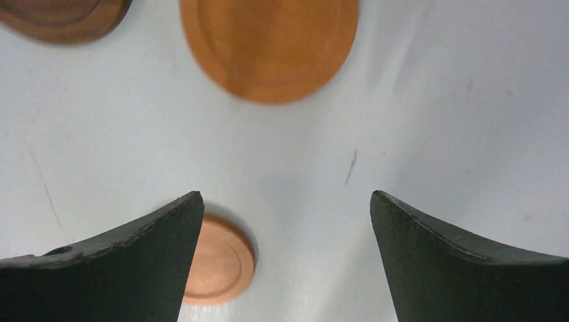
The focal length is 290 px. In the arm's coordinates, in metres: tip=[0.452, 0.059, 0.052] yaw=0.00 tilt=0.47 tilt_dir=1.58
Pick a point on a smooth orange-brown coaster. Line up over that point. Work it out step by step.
Smooth orange-brown coaster: at (271, 45)
Where the gripper would land: (286, 162)
Error right in the picture ≈ -0.008 m
Error up in the picture ≈ 0.071 m
Picture right, in the arm's axes = (cos(yaw), sin(yaw)) = (cos(0.00), sin(0.00)) = (1.000, 0.000)
Picture up, in the arm's axes = (-sin(yaw), cos(yaw)) = (0.000, 1.000)
Move = error right * picture right + error up * picture up = -0.008 * (1.000, 0.000) + 0.071 * (0.000, 1.000) = (-0.008, 0.071) m
New position = tip + move = (0.452, 0.059) + (-0.008, 0.071) = (0.444, 0.130) m
Distance to move = sqrt((-0.008)^2 + 0.071^2) = 0.071 m
Already lined up (within 0.02 m)? 0.071 >= 0.02, so no
